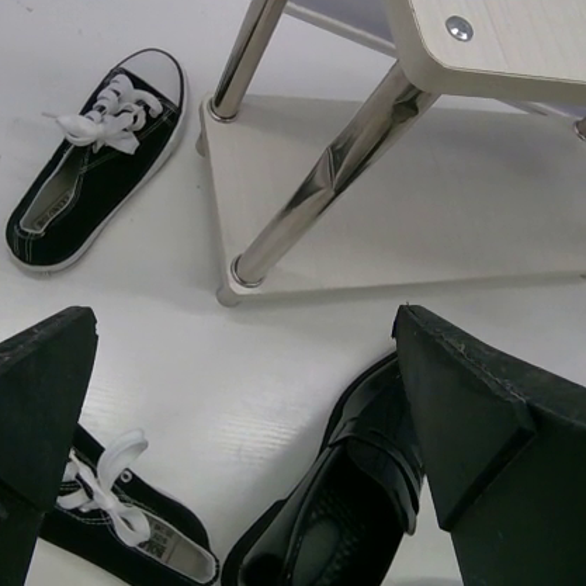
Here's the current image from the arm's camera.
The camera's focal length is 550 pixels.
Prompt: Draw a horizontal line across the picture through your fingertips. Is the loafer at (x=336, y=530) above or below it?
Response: below

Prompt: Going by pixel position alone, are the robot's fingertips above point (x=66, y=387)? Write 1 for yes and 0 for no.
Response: 1

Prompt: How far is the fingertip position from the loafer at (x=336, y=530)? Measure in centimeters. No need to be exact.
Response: 31 centimetres

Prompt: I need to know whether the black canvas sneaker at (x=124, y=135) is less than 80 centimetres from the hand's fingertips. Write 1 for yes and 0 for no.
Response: 1

